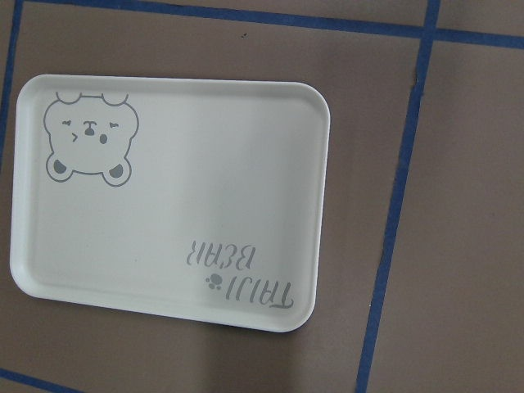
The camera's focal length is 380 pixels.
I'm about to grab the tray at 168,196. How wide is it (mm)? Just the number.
307

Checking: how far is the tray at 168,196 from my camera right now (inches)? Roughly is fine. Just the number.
14

